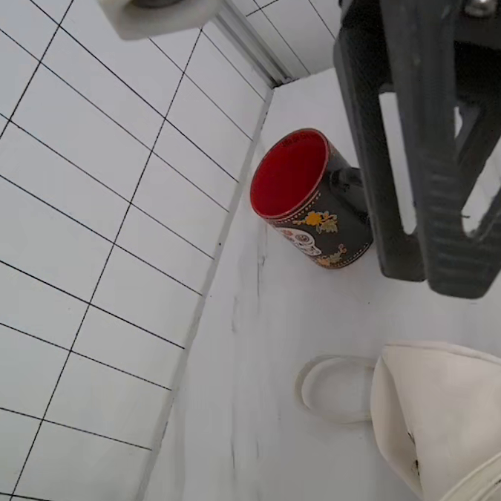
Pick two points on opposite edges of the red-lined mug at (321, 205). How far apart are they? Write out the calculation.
True size ≈ 14.6 cm
Edge pixels: (267, 151), (365, 249)
Size in the image = √((365 - 267)² + (249 - 151)²) = 139 px
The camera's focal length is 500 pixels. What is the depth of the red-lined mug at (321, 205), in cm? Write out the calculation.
Depth = focal length · true size / size in the image = 500 · 14.6 / 139 = 52.5 cm
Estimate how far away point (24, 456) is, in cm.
53.1
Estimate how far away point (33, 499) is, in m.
0.535
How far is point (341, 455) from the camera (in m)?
0.460
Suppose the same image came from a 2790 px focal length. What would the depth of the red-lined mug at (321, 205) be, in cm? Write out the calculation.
Depth = focal length · true size / size in the image = 2790 · 14.6 / 139 = 293.1 cm
